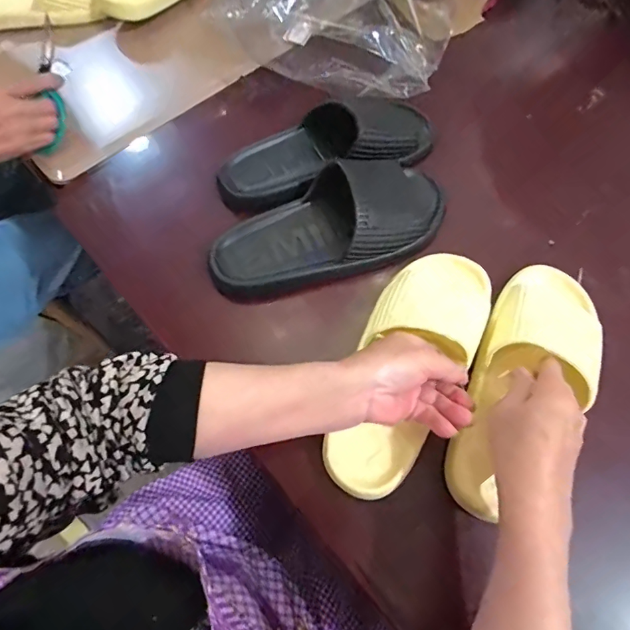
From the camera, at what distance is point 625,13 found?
0.688m

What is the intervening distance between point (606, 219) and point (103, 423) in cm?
59.6

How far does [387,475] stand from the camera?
0.394 metres

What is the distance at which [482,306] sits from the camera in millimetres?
480

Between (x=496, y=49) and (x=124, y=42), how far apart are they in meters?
0.553

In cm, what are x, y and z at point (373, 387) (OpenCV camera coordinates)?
(4.6, 5.7, 34.6)

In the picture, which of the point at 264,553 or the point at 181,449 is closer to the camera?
the point at 181,449

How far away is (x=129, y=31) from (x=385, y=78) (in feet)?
1.334

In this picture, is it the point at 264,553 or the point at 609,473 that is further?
the point at 264,553

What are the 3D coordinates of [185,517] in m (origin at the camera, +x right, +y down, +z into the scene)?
(-0.156, 0.244, 0.533)

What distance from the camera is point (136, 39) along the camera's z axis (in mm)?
660

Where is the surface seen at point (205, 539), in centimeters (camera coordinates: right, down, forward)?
(-13.0, 26.5, 52.3)

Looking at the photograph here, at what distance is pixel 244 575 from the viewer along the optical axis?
1.551 ft

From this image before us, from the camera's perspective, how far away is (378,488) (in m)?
0.390

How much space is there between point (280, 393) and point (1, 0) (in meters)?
0.744

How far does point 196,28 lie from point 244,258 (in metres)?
0.411

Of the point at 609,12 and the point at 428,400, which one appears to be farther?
the point at 609,12

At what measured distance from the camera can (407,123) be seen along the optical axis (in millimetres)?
535

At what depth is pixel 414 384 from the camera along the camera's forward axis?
0.365 m

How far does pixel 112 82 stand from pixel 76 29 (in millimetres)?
101

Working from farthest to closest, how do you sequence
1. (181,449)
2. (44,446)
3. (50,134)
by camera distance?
(50,134)
(181,449)
(44,446)

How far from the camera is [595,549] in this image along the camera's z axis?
46.4 cm

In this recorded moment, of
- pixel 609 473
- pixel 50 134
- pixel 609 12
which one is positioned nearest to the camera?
pixel 609 473
